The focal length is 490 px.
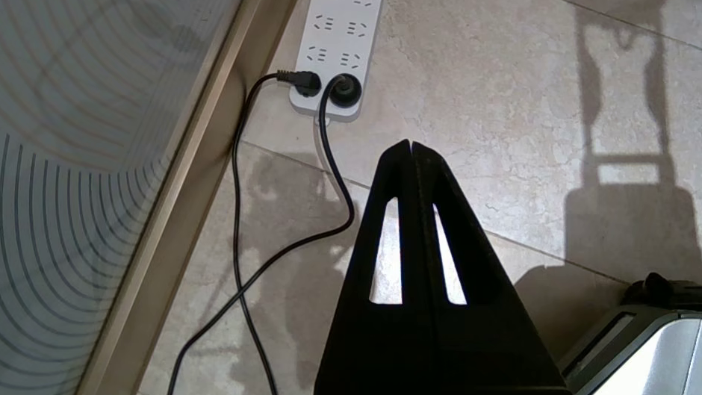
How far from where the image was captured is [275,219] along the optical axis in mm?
608

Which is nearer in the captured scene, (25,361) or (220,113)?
(25,361)

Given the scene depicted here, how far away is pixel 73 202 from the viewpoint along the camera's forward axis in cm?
37.4

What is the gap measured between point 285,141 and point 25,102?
0.341m

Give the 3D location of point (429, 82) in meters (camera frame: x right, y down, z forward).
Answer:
(0.101, -0.150, 0.621)

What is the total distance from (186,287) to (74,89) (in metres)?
0.331

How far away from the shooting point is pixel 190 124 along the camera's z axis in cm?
49.8

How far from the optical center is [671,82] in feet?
2.011

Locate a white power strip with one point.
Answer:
(338, 31)

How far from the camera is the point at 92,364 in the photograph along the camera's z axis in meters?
0.473

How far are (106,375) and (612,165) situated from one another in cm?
62.7

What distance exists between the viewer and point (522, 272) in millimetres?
601

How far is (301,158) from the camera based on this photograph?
0.614 metres

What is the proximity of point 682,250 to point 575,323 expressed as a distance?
0.168m

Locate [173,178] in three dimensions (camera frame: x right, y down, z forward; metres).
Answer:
(-0.176, -0.019, 0.486)

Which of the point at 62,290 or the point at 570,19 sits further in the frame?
the point at 570,19

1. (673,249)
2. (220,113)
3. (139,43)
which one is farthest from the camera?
(673,249)

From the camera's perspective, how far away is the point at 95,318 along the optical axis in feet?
1.525
